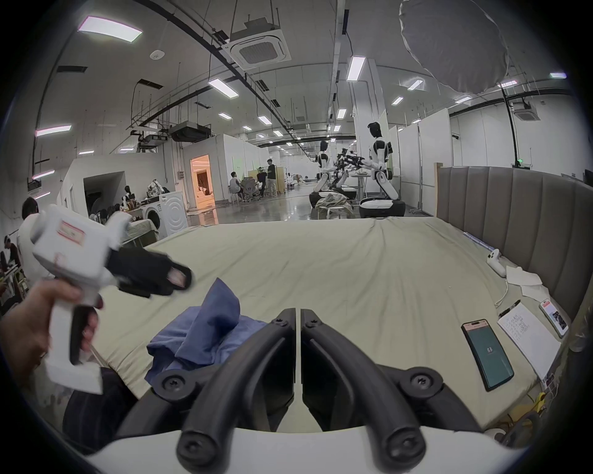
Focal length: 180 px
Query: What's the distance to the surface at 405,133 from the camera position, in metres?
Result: 2.93m
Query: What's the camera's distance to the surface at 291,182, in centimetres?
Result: 796cm
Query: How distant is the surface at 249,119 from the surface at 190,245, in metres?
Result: 9.14m
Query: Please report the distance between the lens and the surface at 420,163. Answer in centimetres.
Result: 264cm
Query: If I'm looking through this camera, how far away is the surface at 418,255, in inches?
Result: 21in
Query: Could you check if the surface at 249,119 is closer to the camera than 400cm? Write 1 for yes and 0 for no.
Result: 0
